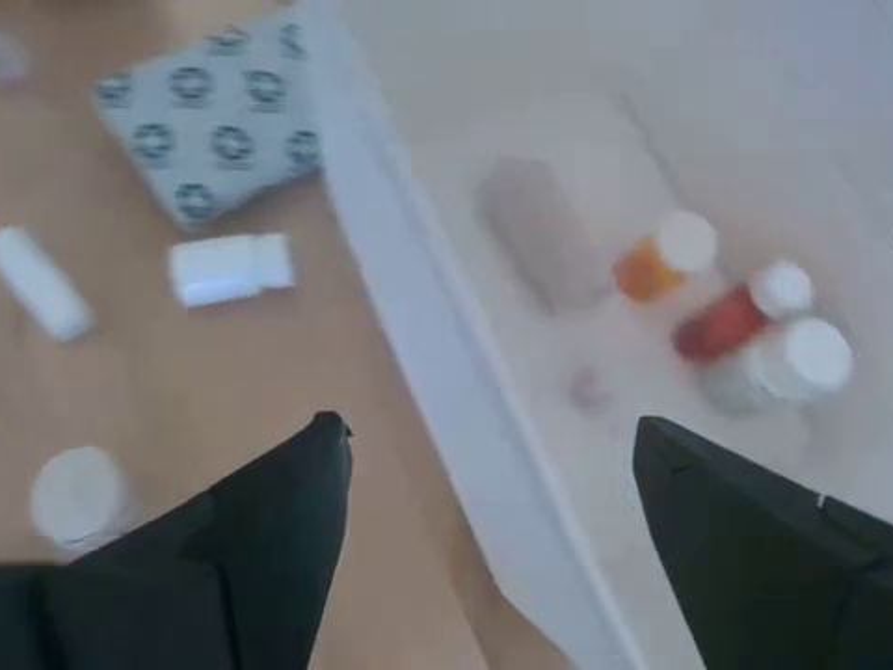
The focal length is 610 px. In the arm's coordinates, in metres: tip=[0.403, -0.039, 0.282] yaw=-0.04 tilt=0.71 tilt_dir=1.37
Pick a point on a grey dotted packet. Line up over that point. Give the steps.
Grey dotted packet: pixel (207, 112)
Going straight down, the gripper lands at: (391, 519)
Offset right in the image ≈ -0.130 m
Offset up in the image ≈ 0.251 m
Image right, in the arm's axes = (cos(yaw), sin(yaw)) = (cos(-0.04), sin(-0.04)) = (0.999, -0.040)
Image up, in the arm's axes = (-sin(yaw), cos(yaw)) = (0.040, 0.999)
Move = offset right · image right + offset up · image up = -0.130 · (0.999, -0.040) + 0.251 · (0.040, 0.999) = (-0.120, 0.256) m
Target = tip + move = (0.403, -0.039) + (-0.120, 0.256) = (0.283, 0.217) m
Length of the move = √((-0.120)² + 0.256²) = 0.283 m
Lined up before the move (within 0.02 m)? 0.283 ≥ 0.02, so no
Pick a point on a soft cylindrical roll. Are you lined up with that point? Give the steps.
Soft cylindrical roll: pixel (38, 281)
Going straight down, the gripper lands at: (391, 519)
Offset right in the image ≈ -0.222 m
Offset up in the image ≈ 0.136 m
Image right, in the arm's axes = (cos(yaw), sin(yaw)) = (cos(-0.04), sin(-0.04)) = (0.999, -0.040)
Image up, in the arm's axes = (-sin(yaw), cos(yaw)) = (0.040, 0.999)
Move = offset right · image right + offset up · image up = -0.222 · (0.999, -0.040) + 0.136 · (0.040, 0.999) = (-0.216, 0.145) m
Target = tip + move = (0.403, -0.039) + (-0.216, 0.145) = (0.187, 0.106) m
Length of the move = √((-0.216)² + 0.145²) = 0.260 m
Lined up (within 0.02 m)? 0.260 ≥ 0.02, so no
